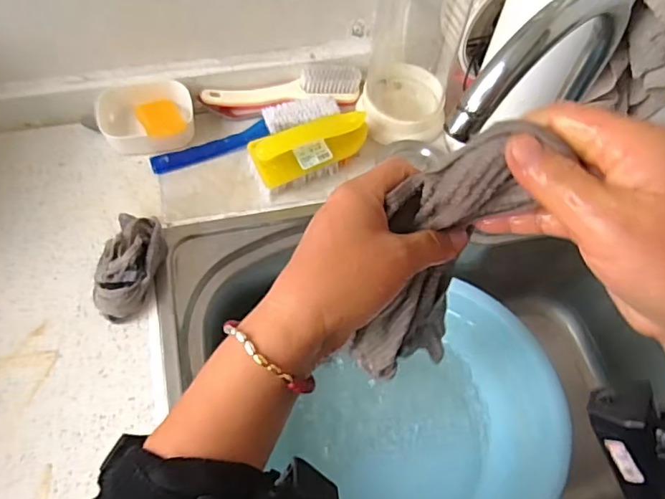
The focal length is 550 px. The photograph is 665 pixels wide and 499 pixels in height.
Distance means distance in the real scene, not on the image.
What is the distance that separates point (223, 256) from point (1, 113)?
0.325 metres

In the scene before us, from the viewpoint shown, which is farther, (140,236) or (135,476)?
(140,236)

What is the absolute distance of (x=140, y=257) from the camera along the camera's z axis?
536 millimetres

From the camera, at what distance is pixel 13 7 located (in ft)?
1.831

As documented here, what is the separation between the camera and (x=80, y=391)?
0.518 m

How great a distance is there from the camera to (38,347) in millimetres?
532

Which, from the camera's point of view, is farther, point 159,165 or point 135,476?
point 159,165

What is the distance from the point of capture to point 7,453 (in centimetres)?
48.6

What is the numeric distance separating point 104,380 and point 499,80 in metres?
0.438

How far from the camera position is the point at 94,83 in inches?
25.63

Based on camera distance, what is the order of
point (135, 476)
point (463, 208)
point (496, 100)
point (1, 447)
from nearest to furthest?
point (135, 476), point (463, 208), point (496, 100), point (1, 447)

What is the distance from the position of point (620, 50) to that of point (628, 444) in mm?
434

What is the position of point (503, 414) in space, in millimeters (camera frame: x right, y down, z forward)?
(201, 193, 642)

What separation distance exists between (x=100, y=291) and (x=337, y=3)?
418 mm

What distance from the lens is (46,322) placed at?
0.544 m

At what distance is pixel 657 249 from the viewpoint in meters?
0.205

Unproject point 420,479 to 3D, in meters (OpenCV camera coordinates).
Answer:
(0.100, 0.259, 0.616)

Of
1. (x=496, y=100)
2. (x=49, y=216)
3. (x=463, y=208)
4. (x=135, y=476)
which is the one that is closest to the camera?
(x=135, y=476)

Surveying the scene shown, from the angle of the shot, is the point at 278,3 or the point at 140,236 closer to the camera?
the point at 140,236

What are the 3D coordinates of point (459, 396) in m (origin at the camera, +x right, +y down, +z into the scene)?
(0.158, 0.182, 0.679)

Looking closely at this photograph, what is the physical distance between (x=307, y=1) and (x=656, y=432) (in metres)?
0.553

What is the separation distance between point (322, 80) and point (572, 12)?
15.06 inches

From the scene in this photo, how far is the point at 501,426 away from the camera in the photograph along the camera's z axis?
635mm
